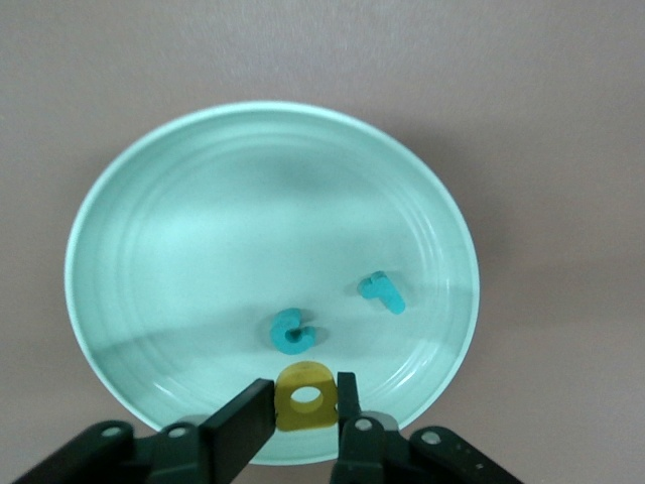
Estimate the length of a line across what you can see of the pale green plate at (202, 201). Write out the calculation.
Physical span ~ 19.0 cm
Edges: (64, 266), (477, 263)
Span in the image = sqrt((477 - 64)**2 + (266 - 263)**2) = 413 px
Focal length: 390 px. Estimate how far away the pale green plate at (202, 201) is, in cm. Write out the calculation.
Depth = focal length * physical span / span in the image = 390 * 19.0 / 413 = 17.9 cm
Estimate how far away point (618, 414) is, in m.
0.255
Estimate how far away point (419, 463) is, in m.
0.105
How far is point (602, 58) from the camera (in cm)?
17.8
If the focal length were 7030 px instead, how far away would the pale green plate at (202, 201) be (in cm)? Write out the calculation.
Depth = focal length * physical span / span in the image = 7030 * 19.0 / 413 = 323.4 cm
